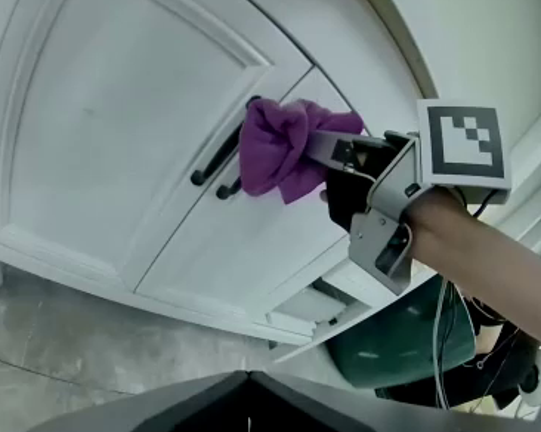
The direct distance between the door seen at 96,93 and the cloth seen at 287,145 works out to 206 mm.
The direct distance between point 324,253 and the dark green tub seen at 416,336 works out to 833 mm.
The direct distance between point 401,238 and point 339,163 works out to 83 mm.
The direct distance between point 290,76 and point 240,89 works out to 55 mm.
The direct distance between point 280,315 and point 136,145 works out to 561 mm.
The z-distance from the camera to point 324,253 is 414 mm.
